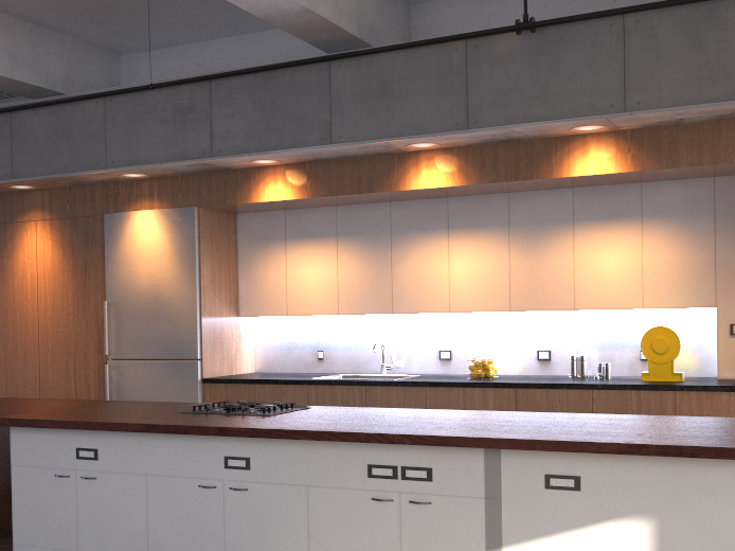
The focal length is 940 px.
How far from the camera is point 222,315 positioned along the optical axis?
7899 millimetres

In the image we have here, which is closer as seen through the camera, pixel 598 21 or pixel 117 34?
pixel 598 21

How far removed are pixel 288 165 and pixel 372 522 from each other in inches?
137

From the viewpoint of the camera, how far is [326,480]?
472 centimetres

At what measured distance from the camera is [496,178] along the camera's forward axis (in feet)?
21.7

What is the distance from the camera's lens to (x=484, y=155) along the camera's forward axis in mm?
6639

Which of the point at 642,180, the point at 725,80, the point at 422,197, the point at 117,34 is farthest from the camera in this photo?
the point at 117,34

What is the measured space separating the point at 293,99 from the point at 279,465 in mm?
2940

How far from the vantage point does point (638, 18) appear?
5.74 metres

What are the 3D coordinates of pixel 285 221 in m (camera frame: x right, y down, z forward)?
(-0.69, -0.45, 7.95)

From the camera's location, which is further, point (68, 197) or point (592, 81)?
point (68, 197)

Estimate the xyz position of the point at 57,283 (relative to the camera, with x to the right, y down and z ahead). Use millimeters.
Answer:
(-2741, 72, 8285)

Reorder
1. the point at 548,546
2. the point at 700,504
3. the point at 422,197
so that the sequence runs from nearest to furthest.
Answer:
the point at 700,504 < the point at 548,546 < the point at 422,197

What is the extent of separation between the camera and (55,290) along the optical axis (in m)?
8.29

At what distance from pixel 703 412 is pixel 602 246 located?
1.45 metres

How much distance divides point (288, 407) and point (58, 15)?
3.94 meters

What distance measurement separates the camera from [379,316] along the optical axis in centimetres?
780

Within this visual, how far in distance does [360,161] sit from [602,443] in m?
3.57

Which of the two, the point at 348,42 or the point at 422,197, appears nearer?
the point at 348,42

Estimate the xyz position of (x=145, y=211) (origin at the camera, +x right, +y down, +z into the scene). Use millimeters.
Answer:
(-1842, -528, 7807)

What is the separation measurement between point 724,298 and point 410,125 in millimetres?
2453

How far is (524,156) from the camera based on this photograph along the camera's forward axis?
6.52m

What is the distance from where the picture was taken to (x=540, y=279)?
699cm
